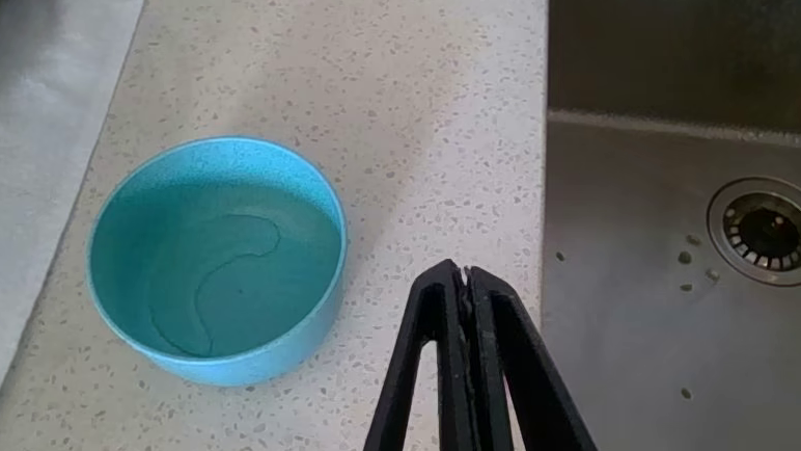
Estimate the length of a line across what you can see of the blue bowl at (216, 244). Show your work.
Physical size ~ 11.3 cm
Edge pixels: (206, 385), (225, 137)
Apparent size = sqrt((225 - 206)**2 + (385 - 137)**2) = 249 px
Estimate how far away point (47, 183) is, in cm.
36.7
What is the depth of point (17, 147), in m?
0.373
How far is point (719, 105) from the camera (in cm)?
65.3
